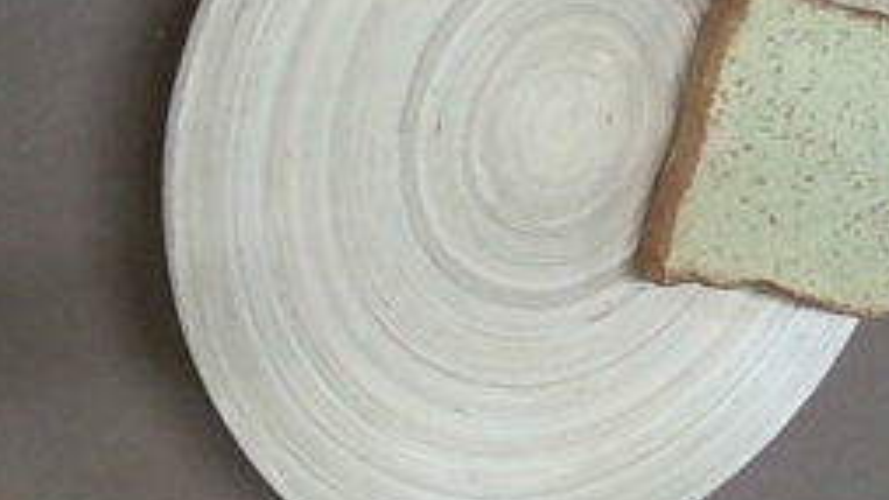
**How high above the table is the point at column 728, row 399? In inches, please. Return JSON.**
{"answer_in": 0.9}

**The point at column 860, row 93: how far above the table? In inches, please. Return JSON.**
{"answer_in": 1.6}

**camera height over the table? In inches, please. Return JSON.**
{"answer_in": 14.3}

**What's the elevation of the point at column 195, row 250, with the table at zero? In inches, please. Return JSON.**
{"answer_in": 1.1}

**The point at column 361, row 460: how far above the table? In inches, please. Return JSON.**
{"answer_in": 0.9}

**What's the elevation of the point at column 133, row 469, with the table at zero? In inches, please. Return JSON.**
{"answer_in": 0.0}

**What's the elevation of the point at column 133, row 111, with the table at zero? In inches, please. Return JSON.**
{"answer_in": 0.0}

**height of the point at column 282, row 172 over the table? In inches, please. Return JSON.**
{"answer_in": 0.8}

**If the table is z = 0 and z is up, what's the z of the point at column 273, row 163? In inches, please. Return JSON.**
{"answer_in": 0.9}

